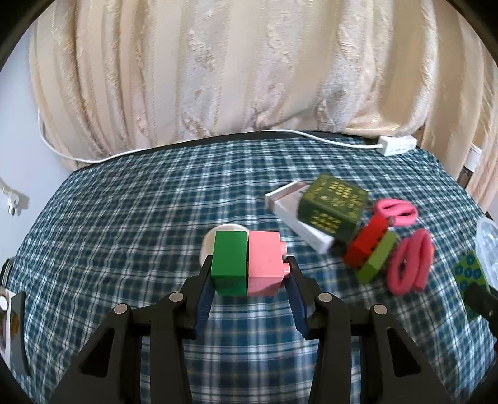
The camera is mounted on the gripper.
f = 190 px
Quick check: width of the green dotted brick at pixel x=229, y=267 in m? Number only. 0.019
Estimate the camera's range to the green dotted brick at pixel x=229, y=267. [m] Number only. 0.100
